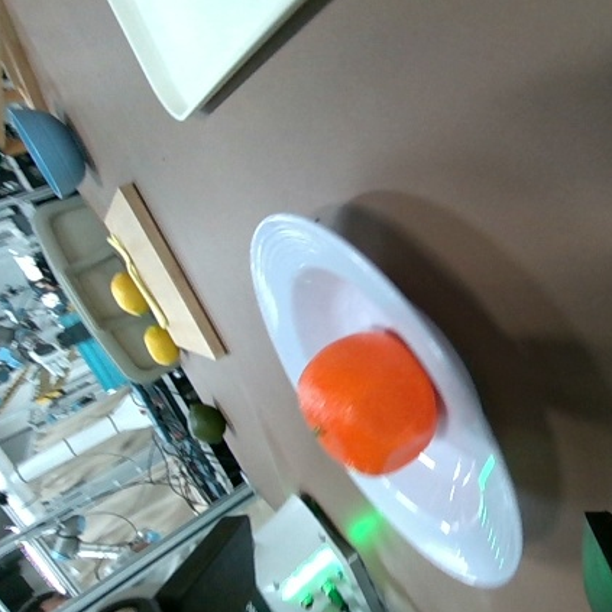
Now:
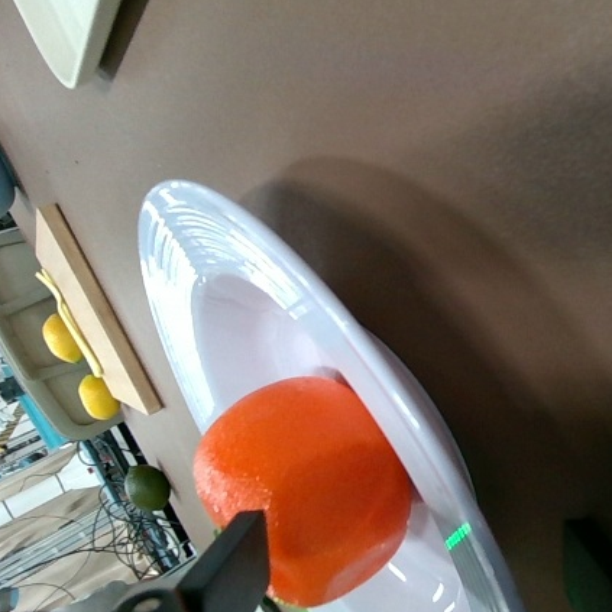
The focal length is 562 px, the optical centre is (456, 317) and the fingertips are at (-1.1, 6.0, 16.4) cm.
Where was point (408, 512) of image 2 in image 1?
[437, 420]
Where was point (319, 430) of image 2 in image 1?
[379, 364]
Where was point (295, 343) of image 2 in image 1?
[354, 308]
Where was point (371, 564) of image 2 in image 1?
[410, 446]
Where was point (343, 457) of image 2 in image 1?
[395, 381]
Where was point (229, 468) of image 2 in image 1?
[325, 387]
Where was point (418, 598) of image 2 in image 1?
[443, 477]
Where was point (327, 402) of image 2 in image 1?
[383, 347]
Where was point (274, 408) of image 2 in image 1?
[349, 351]
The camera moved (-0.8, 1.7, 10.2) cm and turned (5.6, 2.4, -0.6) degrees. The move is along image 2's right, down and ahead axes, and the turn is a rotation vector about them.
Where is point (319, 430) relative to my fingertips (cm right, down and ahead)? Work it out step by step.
Same point in image 1: (379, 364)
Lens distortion: small
Corrected for the turn = (379, 364) rotated by (-5.6, -2.4, 0.6) degrees = (353, 420)
Disparity in x = 353 − 319 = 34 px
Pixels from centre = 353 − 456 = -103 px
Depth = (focal length × move right − pixels from centre × move ahead) / disparity = (562 × (-0.8) − (-103) × 10.2) / 34 = (-449.6 − (-1050.6)) / 34 = 601 / 34 = 17.7 cm
Right of the camera = (x − centre x) × depth / focal length = (319 − 456) × 17.7 / 562 = -4.3 cm
Down from the camera = (y − centre y) × depth / focal length = (430 − 317) × 17.7 / 562 = 3.6 cm
Offset = (right, down, depth) − fingertips = (-4.3, 3.6, 17.7) − (-1.1, 6.0, 16.4) = (-3.2, -2.4, 1.3) cm
Between the fingers? no
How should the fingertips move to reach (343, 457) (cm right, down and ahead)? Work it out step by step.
Same point in image 1: (395, 381)
Lens distortion: small
Corrected for the turn = (395, 381) rotated by (-5.6, -2.4, 0.6) degrees = (369, 437)
Disparity in x = 369 − 343 = 26 px
Pixels from centre = 369 − 456 = -87 px
Depth = (focal length × move right − pixels from centre × move ahead) / disparity = (562 × (-0.8) − (-87) × 10.2) / 26 = (-449.6 − (-887.4)) / 26 = 437.8 / 26 = 16.8 cm
Right of the camera = (x − centre x) × depth / focal length = (343 − 456) × 16.8 / 562 = -3.4 cm
Down from the camera = (y − centre y) × depth / focal length = (457 − 317) × 16.8 / 562 = 4.2 cm
Offset = (right, down, depth) − fingertips = (-3.4, 4.2, 16.8) − (-1.1, 6.0, 16.4) = (-2.3, -1.8, 0.4) cm
Between the fingers? maybe
